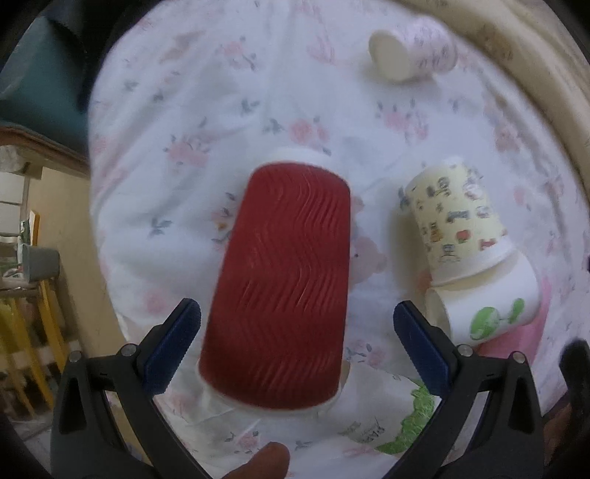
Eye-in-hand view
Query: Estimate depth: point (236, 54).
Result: Approximately 6.4 in.
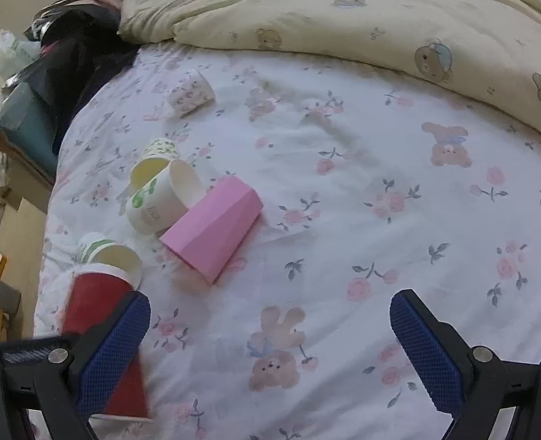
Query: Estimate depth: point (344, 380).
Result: Approximately 7.7 in.
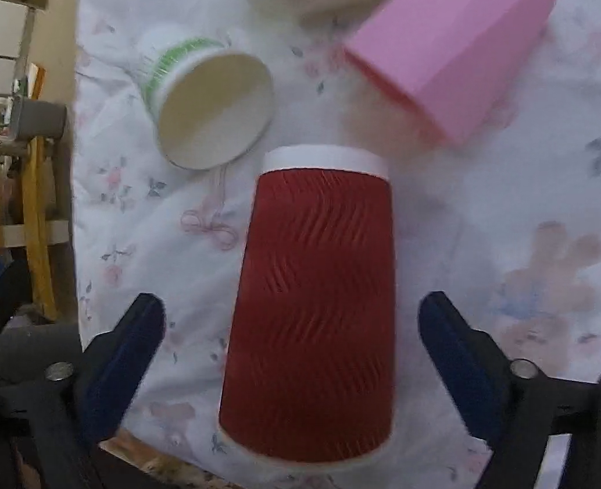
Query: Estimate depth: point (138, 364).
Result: Approximately 3.7 in.
